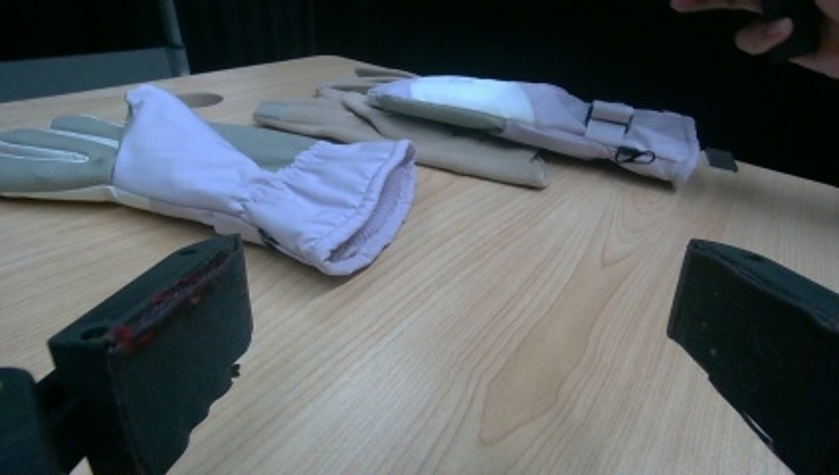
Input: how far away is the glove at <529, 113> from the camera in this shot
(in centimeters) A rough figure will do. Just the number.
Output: 31
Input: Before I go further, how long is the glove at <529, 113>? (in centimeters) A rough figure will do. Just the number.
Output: 23
